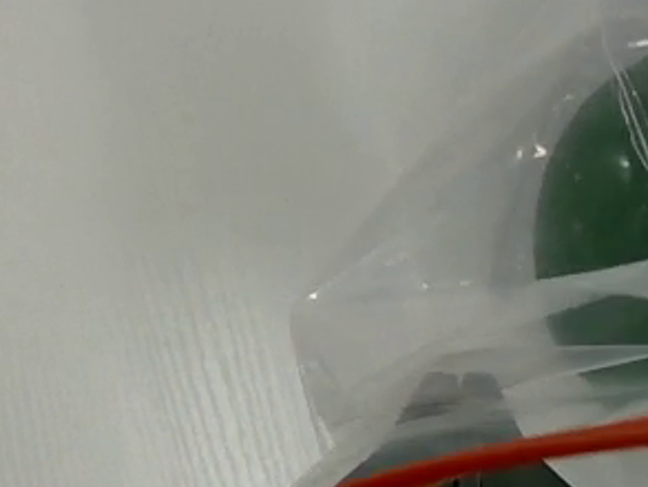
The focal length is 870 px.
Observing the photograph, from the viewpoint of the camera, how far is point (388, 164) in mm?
250

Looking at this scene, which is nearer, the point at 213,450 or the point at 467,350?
the point at 467,350

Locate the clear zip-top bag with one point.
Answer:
(465, 339)

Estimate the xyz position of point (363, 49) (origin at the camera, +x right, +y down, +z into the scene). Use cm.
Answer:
(1.2, -5.5, 25.1)

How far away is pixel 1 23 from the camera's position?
0.937 ft

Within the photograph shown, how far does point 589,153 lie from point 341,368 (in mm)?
95

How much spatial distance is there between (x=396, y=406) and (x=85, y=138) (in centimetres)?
12.6

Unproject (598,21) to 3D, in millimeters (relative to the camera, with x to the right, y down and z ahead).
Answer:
(75, -61, 230)

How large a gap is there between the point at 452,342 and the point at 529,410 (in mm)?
29

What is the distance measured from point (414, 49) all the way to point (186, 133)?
0.073 metres

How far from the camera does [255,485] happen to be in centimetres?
26.7

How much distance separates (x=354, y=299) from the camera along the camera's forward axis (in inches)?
10.03

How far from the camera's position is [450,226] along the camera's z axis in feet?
0.808

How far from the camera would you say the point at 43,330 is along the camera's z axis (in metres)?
0.286

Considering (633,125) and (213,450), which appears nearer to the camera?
(633,125)

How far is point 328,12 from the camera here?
0.253m

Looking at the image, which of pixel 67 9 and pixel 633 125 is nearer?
pixel 633 125

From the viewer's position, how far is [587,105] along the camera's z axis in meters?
0.232
